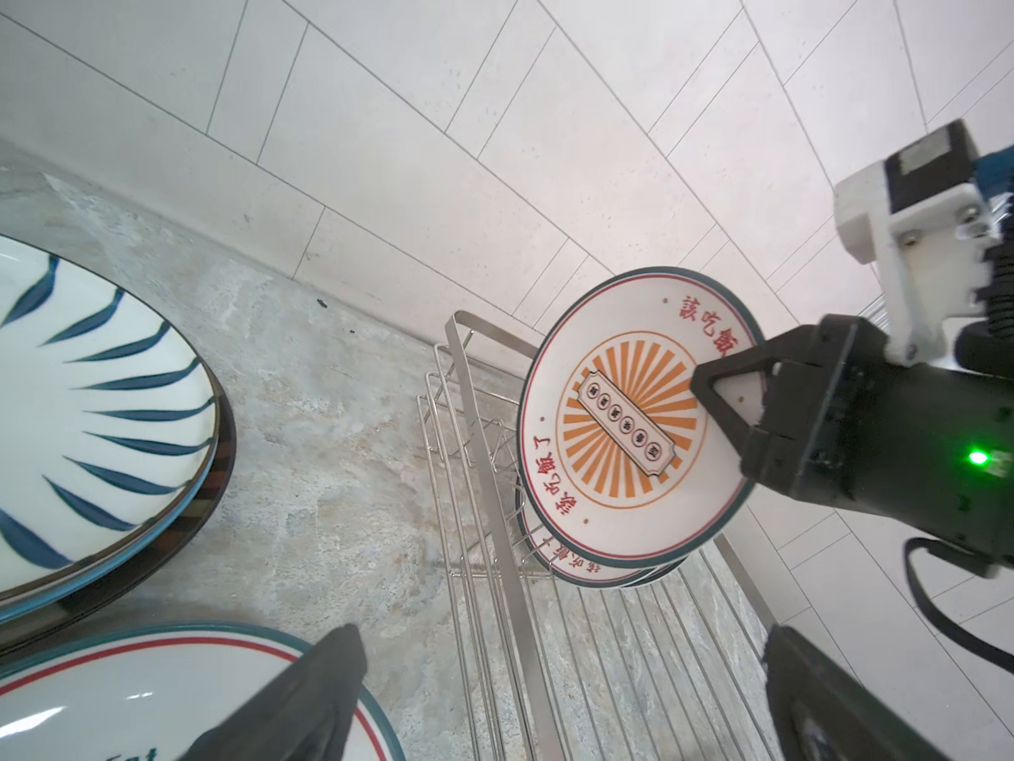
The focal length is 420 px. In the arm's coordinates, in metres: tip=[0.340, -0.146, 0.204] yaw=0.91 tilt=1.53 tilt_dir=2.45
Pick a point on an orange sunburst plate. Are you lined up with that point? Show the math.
Orange sunburst plate: pixel (606, 407)
Where the gripper would land if lowered vertically: below the picture
Gap right in the picture ~ 0.059 m
Gap up in the picture ~ 0.196 m
Picture right, in the arm's axes = (cos(yaw), sin(yaw)) = (cos(0.91), sin(0.91)) = (0.614, 0.790)
Picture up, in the arm's axes = (-sin(yaw), cos(yaw)) = (-0.790, 0.614)
Move = gap right * picture right + gap up * picture up = 0.059 * (0.614, 0.790) + 0.196 * (-0.790, 0.614) = (-0.119, 0.167) m
New position = tip + move = (0.340, -0.146) + (-0.119, 0.167) = (0.221, 0.021) m
Distance to move = sqrt((-0.119)**2 + 0.167**2) = 0.205 m
Lined up (within 0.02 m)? 0.205 >= 0.02, so no
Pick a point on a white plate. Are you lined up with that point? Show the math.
White plate: pixel (73, 407)
Where the gripper would land if lowered vertically: below the picture
Gap right in the picture ~ -0.180 m
Gap up in the picture ~ 0.131 m
Picture right, in the arm's axes = (cos(yaw), sin(yaw)) = (cos(0.91), sin(0.91)) = (0.614, 0.790)
Picture up, in the arm's axes = (-sin(yaw), cos(yaw)) = (-0.790, 0.614)
Move = gap right * picture right + gap up * picture up = -0.180 * (0.614, 0.790) + 0.131 * (-0.790, 0.614) = (-0.214, -0.062) m
New position = tip + move = (0.340, -0.146) + (-0.214, -0.062) = (0.126, -0.208) m
Distance to move = sqrt((-0.214)**2 + (-0.062)**2) = 0.223 m
Lined up (within 0.02 m)? 0.223 >= 0.02, so no
